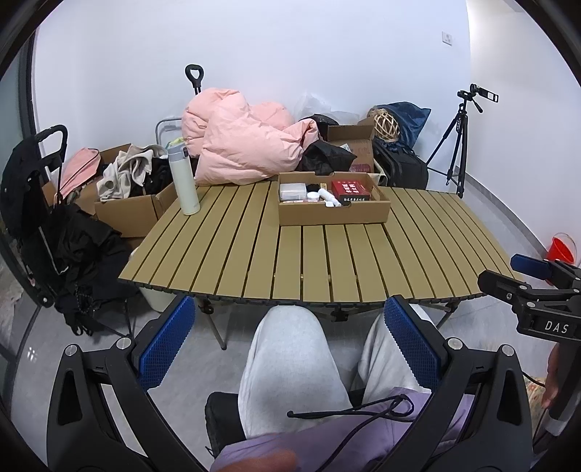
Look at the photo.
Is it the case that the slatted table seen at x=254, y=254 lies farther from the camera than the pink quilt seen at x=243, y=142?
nope
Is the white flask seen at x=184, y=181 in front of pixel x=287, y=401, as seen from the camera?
nope
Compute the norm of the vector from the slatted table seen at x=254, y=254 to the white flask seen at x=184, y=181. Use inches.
approx. 12.1 inches
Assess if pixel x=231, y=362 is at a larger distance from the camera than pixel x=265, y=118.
nope
